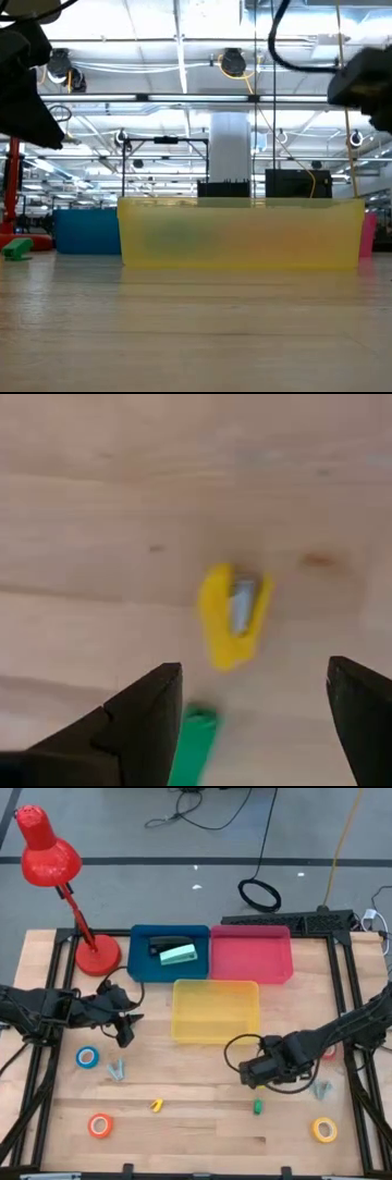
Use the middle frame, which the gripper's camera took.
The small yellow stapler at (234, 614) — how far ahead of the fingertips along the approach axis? Estimated 0.04 meters.
